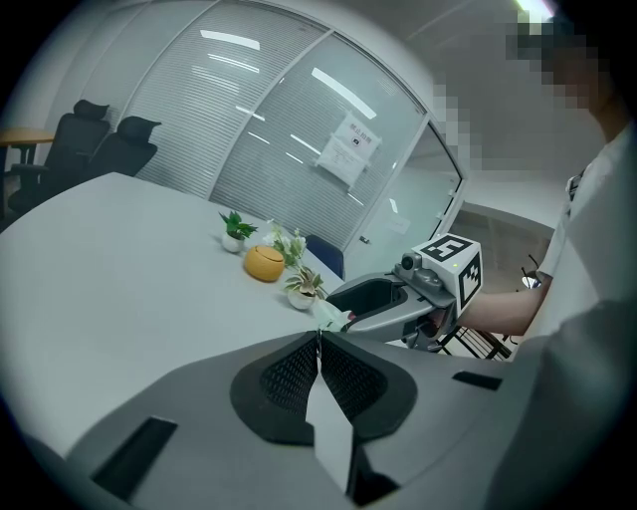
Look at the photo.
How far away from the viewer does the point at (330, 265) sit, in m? 0.896m
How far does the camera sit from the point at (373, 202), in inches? 45.6in
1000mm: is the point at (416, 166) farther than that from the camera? yes
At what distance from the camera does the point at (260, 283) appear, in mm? 336mm
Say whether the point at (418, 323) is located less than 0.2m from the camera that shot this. yes
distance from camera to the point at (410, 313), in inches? 5.1in
